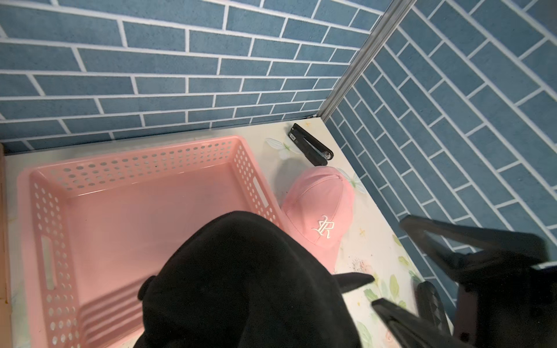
Estimate the camera's range to the black stapler @ (310, 144). No need to be exact.
=> approx. 606 millimeters
At what distance from the camera does the spot at pixel (353, 176) appear? No need to be exact.
=> approx. 643 millimeters
Out of the spot at pixel (161, 41) and the basket @ (145, 203), which one is the farther away?
=> the basket @ (145, 203)
Give the depth of the pink cap @ (319, 210) relative to the camera. No need to be exact.
=> approx. 405 millimeters
The spot at pixel (49, 160) and the spot at pixel (142, 137): which of them is farther from the lens?
=> the spot at pixel (142, 137)
Compute the depth of the spot at pixel (105, 182) in camera coordinates. No need to be exact.
=> approx. 351 millimeters
Find the distance between the spot at pixel (82, 279) and the camera. No need to be exact.
=> approx. 297 millimeters
Measure how far the pink cap @ (319, 210) and the black stapler @ (310, 144) are from each other. No need to be exact.
=> approx. 264 millimeters
